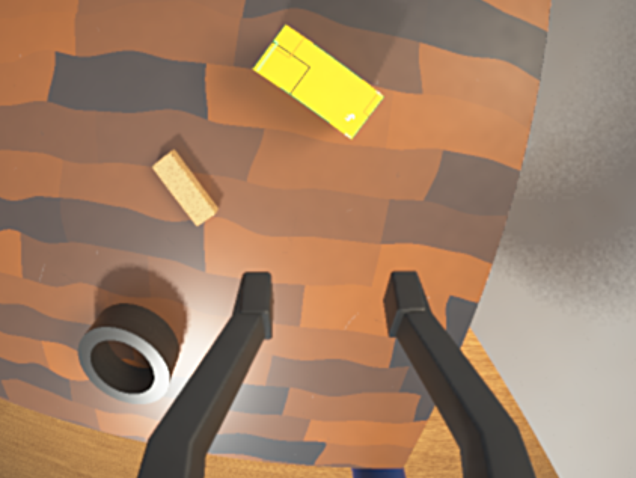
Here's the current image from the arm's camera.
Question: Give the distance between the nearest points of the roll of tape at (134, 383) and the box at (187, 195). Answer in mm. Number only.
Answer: 121

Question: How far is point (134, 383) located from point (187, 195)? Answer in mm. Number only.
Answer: 233

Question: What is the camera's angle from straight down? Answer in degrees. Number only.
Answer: 22

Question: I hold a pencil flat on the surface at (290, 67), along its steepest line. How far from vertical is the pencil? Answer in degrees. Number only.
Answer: 90

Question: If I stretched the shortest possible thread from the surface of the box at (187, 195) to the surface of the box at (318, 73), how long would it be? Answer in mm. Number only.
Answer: 104

